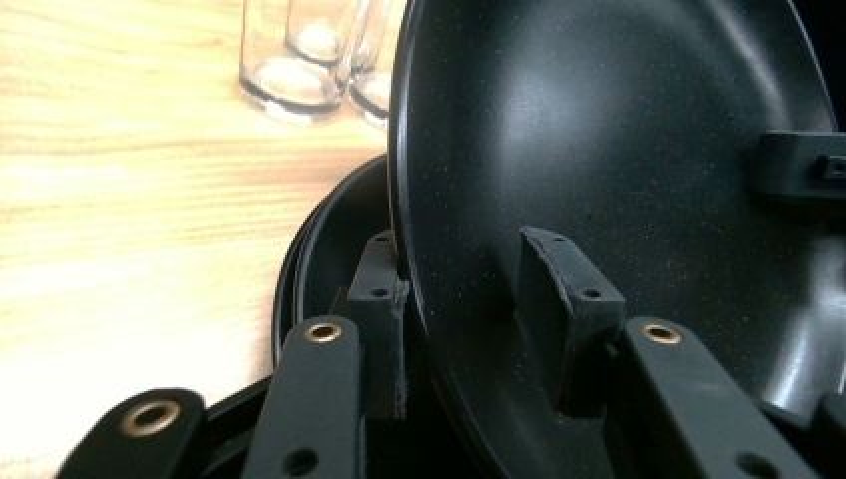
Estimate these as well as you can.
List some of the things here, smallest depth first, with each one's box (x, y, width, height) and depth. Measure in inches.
clear drinking glass: [239, 0, 132, 122], 8.3 in
clear drinking glass: [349, 0, 58, 128], 9.7 in

